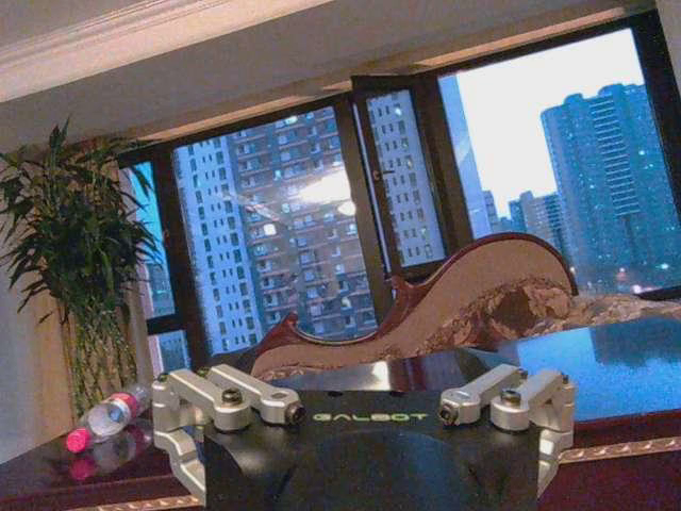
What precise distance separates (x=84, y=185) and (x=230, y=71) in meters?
0.989

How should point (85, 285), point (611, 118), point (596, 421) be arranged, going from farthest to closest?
point (611, 118) > point (85, 285) > point (596, 421)

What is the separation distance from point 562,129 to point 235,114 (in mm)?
2150

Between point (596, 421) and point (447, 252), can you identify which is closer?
point (596, 421)

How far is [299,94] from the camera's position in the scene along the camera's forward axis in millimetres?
2761

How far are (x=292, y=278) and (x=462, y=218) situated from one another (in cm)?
120.1

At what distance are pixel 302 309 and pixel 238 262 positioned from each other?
561 mm

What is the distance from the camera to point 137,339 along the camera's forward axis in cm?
270.7

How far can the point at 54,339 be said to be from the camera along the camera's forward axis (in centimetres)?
255.7

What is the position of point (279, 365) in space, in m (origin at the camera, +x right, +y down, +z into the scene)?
(-0.259, 0.493, 1.894)

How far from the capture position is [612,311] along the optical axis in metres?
1.397

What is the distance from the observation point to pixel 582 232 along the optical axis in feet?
8.566

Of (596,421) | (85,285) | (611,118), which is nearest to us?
(596,421)

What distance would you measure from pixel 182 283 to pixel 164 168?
0.838 m

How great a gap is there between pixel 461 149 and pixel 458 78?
1.552 feet

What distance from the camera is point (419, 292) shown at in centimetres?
198.5

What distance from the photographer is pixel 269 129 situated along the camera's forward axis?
2.913 meters

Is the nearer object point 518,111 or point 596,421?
point 596,421

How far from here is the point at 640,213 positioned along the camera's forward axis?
8.427 feet

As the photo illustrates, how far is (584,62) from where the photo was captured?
2624 mm

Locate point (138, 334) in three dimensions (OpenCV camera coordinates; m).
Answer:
(-1.298, 0.510, 2.722)

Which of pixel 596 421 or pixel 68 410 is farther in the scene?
pixel 68 410

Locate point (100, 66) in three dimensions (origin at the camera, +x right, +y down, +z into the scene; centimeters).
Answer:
(-112.3, -90.9, 196.5)
